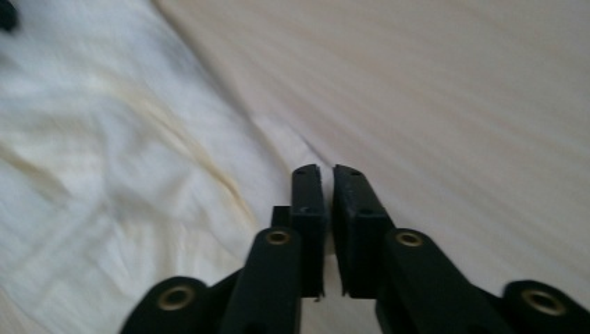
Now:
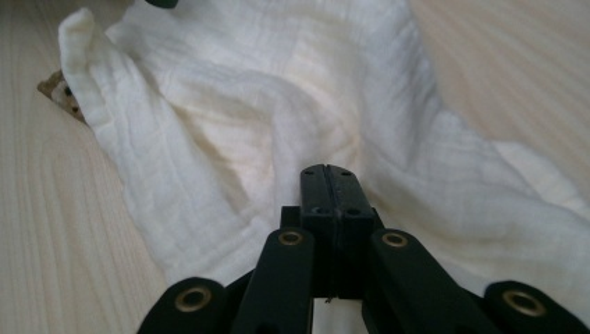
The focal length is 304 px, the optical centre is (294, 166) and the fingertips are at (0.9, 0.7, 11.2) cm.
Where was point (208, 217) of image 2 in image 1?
[21, 210]
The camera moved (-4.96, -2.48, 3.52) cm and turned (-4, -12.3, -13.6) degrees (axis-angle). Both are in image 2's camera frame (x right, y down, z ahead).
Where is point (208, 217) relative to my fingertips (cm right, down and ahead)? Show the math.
Match in image 1: (21, 210)
Lens distortion: small
Corrected for the turn = (21, 210) rotated by (4, 12.3, 13.6) degrees = (121, 135)
Parallax in x = 121 - 208 = -87 px
Pixels from centre = 121 - 294 = -173 px
Depth = (focal length * move right - pixels from centre * move ahead) / parallax = (304 * (-4.96) - (-173) * 3.52) / (-87) = (-1507.84 - (-608.96)) / (-87) = -898.88 / (-87) = 10.3 cm
Right of the camera = (x - centre x) * depth / focal length = (208 - 294) * 10.3 / 304 = -2.9 cm
Down from the camera = (y - centre y) * depth / focal length = (217 - 166) * 10.3 / 304 = 1.7 cm
From the fingertips = (right, down, depth) - fingertips = (-2.9, 1.7, 10.3) - (0.9, 0.7, 11.2) = (-3.8, 1.0, -0.9) cm
Between the fingers? maybe
